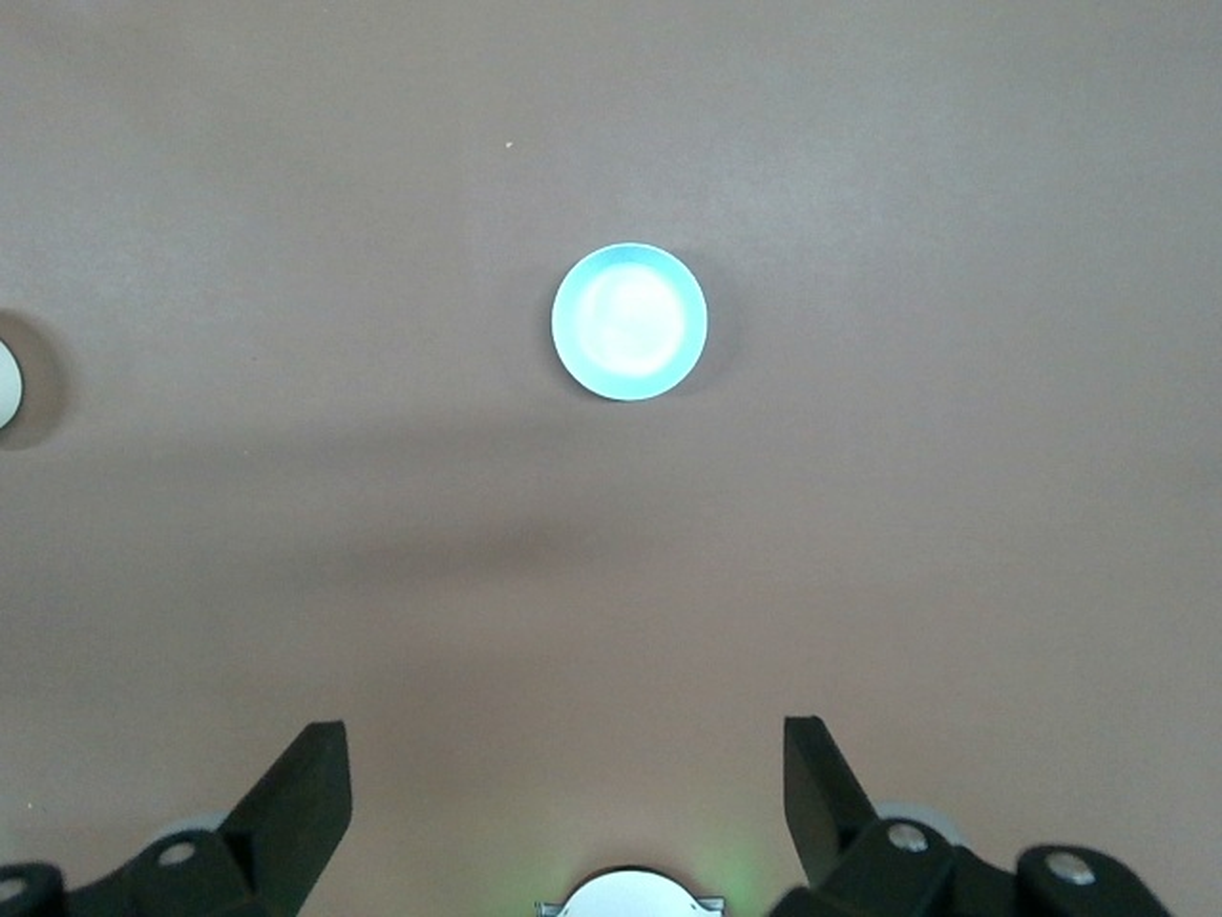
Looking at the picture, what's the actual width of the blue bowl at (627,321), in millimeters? It measures about 126mm.
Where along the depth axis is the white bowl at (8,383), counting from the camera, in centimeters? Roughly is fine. The depth is 62cm.
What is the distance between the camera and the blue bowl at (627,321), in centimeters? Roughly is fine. Looks like 61cm.
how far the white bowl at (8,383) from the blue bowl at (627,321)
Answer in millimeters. Somewhere around 527mm.
